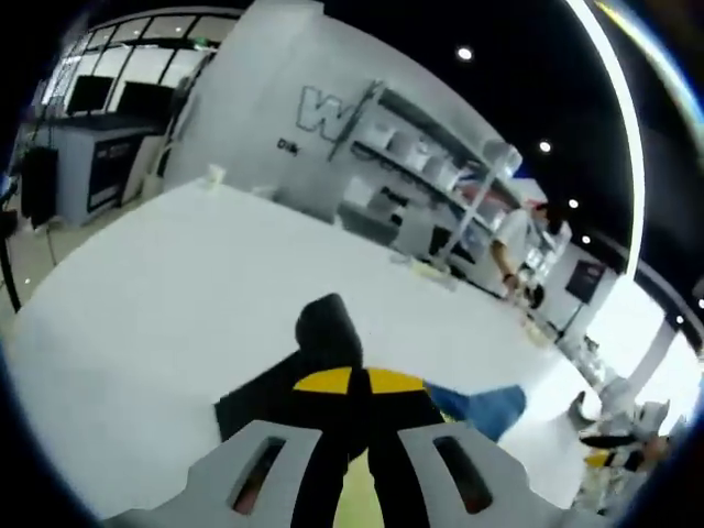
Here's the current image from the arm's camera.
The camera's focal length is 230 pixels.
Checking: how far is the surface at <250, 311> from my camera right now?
The camera is 6.8 inches from the surface at <250, 311>.

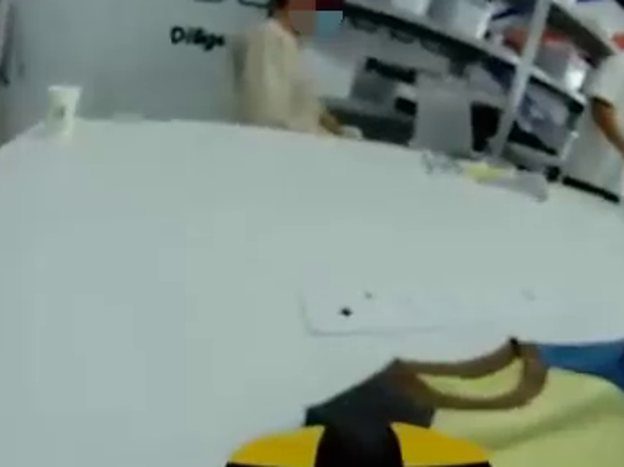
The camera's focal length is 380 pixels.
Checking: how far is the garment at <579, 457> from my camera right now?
The camera is 7.1 inches from the garment at <579, 457>.

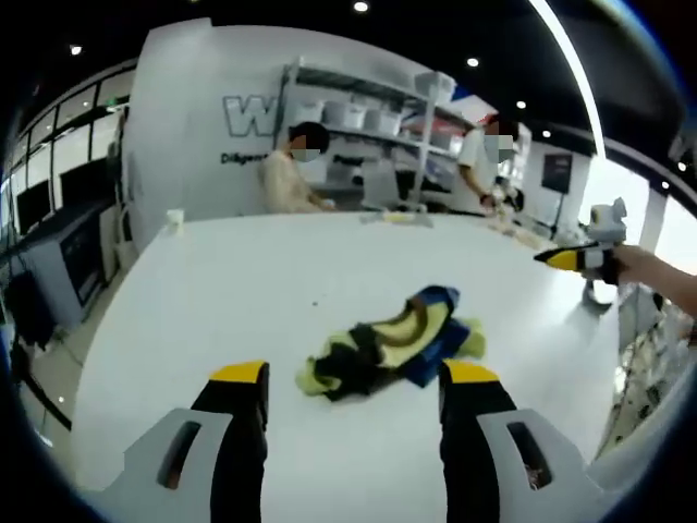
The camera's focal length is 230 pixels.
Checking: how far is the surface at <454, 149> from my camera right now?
The camera is 100.2 inches from the surface at <454, 149>.

